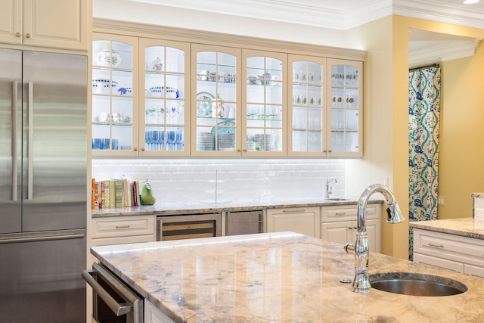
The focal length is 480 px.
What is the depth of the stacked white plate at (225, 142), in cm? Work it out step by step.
Endpoints: (217, 141), (235, 141)
Physical size ≈ 18.1 cm
Size in the image = 235 - 217 = 18 px
Distance = focal length · physical size / size in the image = 480 · 18.1 / 18 = 482.7 cm
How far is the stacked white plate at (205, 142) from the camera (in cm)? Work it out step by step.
Endpoints: (205, 131), (205, 150)
Physical size ≈ 17.9 cm
Size in the image = 150 - 131 = 19 px
Distance = focal length · physical size / size in the image = 480 · 17.9 / 19 = 452.2 cm
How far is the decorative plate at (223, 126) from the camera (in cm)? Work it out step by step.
Endpoints: (210, 130), (235, 130)
Physical size ≈ 24.1 cm
Size in the image = 235 - 210 = 25 px
Distance = focal length · physical size / size in the image = 480 · 24.1 / 25 = 462.7 cm
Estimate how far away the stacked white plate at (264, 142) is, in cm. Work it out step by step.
Endpoints: (254, 140), (275, 140)
Physical size ≈ 21.5 cm
Size in the image = 275 - 254 = 21 px
Distance = focal length · physical size / size in the image = 480 · 21.5 / 21 = 491.4 cm
